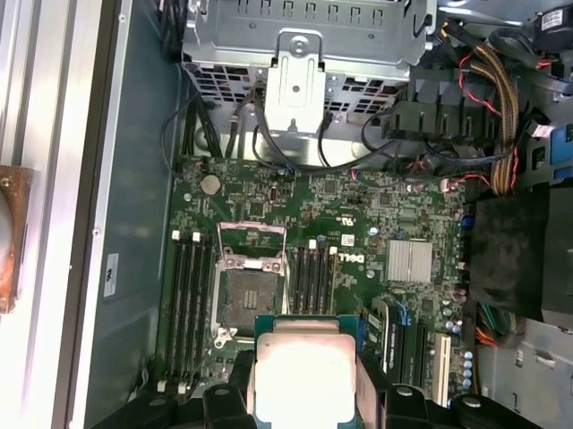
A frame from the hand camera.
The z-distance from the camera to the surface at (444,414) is 0.106 meters.
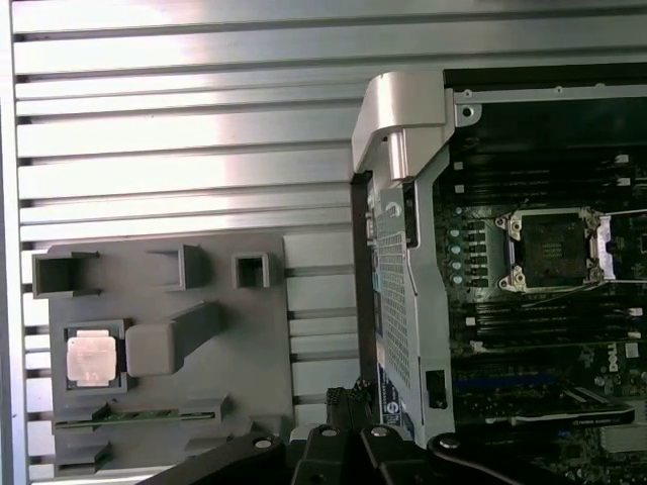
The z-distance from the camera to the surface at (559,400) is 0.306 meters.
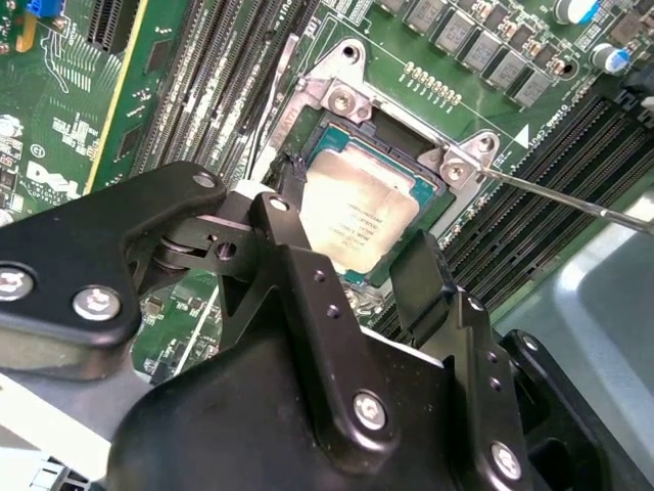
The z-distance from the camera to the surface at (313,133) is 0.141 meters.
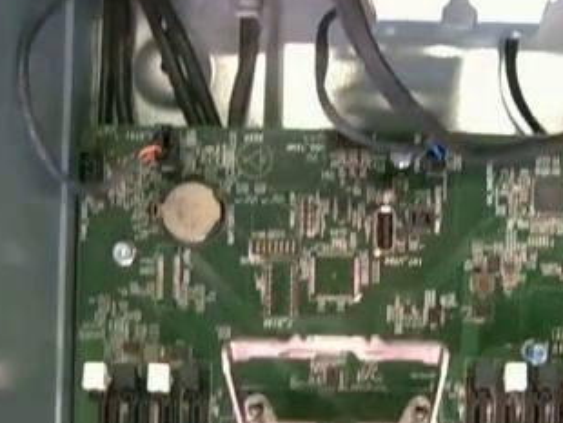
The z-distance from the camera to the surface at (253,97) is 0.271 meters.
